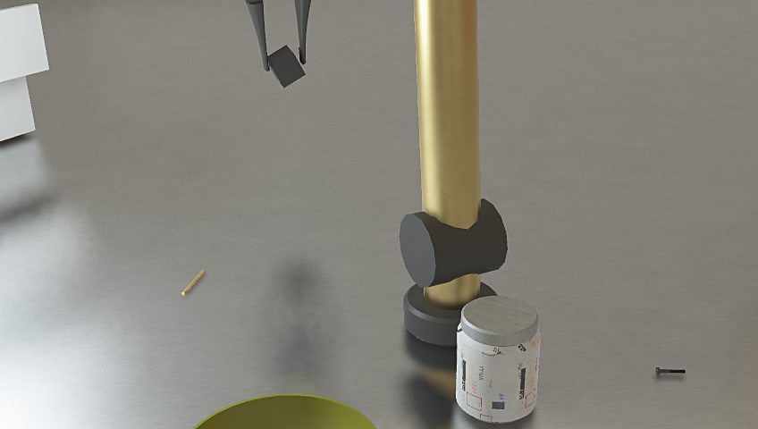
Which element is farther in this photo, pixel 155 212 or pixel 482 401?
pixel 155 212

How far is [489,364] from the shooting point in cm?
79.2

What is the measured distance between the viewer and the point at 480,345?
2.603 ft

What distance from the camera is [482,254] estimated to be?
92.3 centimetres

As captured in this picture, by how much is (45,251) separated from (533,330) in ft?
2.347

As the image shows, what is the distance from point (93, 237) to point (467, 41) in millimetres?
646

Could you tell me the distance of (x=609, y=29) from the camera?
242.5 centimetres

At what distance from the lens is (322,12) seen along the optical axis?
273.1 cm

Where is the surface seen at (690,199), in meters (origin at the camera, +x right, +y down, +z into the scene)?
(0.470, -0.022, 1.310)

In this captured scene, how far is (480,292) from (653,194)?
478 mm

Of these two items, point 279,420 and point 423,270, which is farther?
point 423,270

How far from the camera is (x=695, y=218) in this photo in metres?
1.247

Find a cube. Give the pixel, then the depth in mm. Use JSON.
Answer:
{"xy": [285, 66], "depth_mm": 1318}

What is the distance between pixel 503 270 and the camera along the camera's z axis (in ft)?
3.642

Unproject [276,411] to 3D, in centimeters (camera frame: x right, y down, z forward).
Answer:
(-9.3, 18.0, 79.1)

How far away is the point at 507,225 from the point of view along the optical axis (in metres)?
1.235

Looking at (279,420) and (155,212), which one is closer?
(279,420)

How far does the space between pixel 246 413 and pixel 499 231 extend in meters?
0.330
